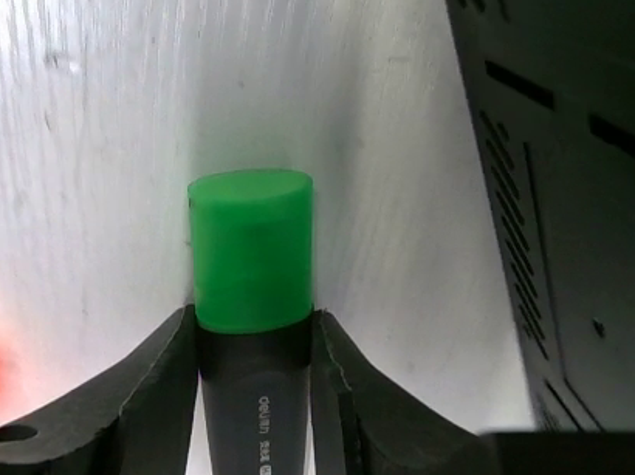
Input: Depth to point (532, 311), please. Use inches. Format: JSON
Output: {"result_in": 5.6}
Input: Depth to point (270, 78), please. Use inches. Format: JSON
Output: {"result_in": 4.8}
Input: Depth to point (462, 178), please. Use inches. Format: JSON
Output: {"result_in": 5.5}
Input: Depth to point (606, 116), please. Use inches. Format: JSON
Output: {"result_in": 3.0}
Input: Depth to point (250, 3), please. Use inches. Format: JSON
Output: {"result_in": 4.6}
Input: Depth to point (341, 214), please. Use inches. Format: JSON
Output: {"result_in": 5.5}
